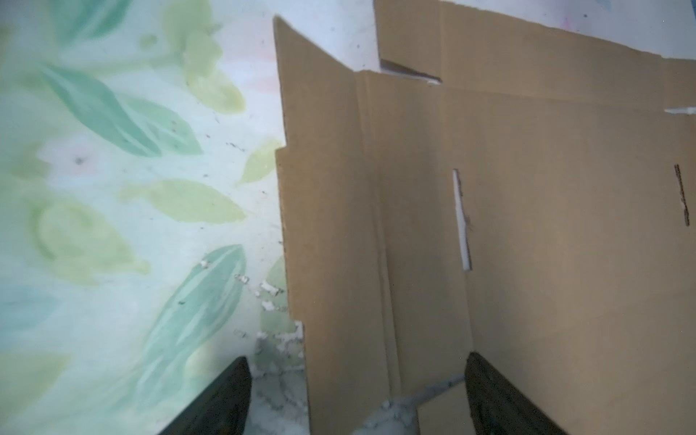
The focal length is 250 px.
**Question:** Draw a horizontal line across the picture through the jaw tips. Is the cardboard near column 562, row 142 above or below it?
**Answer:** above

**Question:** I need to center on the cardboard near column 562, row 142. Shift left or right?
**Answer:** right

